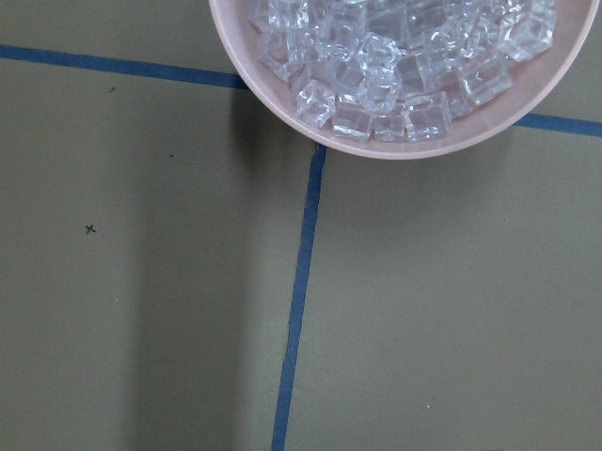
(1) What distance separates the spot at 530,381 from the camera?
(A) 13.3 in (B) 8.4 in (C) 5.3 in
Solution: (A) 13.3 in
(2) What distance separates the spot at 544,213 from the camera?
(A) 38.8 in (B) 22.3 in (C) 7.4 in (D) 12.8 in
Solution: (D) 12.8 in
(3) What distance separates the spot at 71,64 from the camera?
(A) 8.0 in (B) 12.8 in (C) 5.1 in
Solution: (B) 12.8 in
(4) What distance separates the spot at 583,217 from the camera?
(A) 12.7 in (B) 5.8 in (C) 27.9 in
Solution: (A) 12.7 in
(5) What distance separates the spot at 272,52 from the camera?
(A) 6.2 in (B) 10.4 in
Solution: (B) 10.4 in
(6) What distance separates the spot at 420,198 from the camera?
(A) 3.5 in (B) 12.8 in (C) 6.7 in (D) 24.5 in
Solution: (B) 12.8 in
